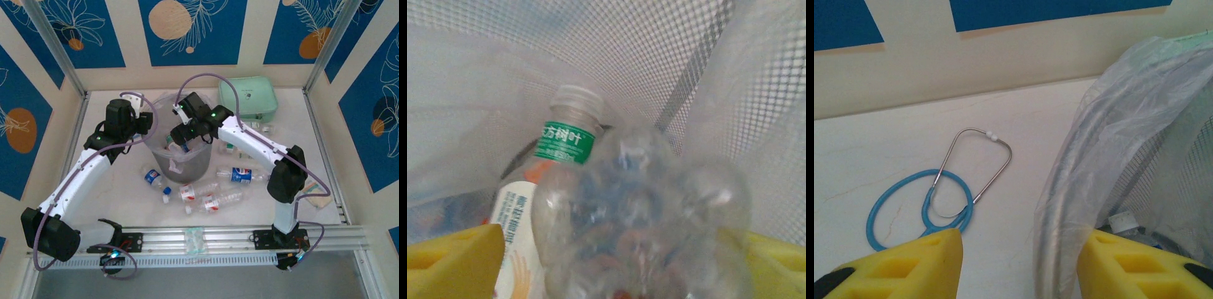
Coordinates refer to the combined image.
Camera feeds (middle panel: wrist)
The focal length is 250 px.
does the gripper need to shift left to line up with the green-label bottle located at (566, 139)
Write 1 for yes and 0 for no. 1
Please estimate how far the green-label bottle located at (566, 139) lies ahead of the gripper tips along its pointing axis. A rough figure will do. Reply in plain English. Along where the gripper points, the separation between its tips and the green-label bottle located at (566, 139) is 0.09 m.
